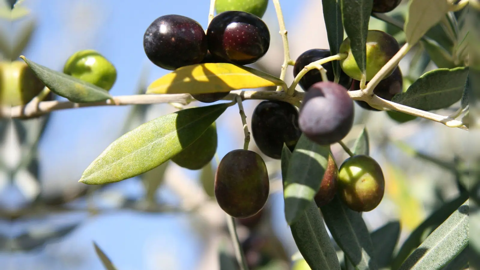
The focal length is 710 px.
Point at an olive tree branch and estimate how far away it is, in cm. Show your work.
Location: (232, 96)
Edge pixels: (3, 106), (463, 127)
Span in the image = √((463 − 3)² + (127 − 106)²) = 460 px
Actual span ≈ 17.4 cm
Distance from the camera = focal length × actual span ÷ span in the image = 710 × 17.4 ÷ 460 = 26.9 cm
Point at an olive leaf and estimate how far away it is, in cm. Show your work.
Location: (151, 144)
Edge pixels: (80, 180), (230, 103)
Span in the image = √((230 − 80)² + (180 − 103)²) = 169 px
Actual span ≈ 5.5 cm
Distance from the camera = focal length × actual span ÷ span in the image = 710 × 5.5 ÷ 169 = 23.1 cm
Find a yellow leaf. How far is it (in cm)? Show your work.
Location: (212, 79)
Edge pixels: (148, 87), (282, 80)
Span in the image = √((282 − 148)² + (87 − 80)²) = 134 px
Actual span ≈ 3.9 cm
Distance from the camera = focal length × actual span ÷ span in the image = 710 × 3.9 ÷ 134 = 20.7 cm
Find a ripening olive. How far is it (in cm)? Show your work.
Location: (242, 183)
Edge pixels: (241, 217), (242, 150)
Span in the image = √((242 − 241)² + (217 − 150)²) = 67 px
Actual span ≈ 2.2 cm
Distance from the camera = focal length × actual span ÷ span in the image = 710 × 2.2 ÷ 67 = 23.3 cm
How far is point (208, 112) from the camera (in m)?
0.240
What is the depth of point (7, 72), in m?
0.296
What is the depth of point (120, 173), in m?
0.223
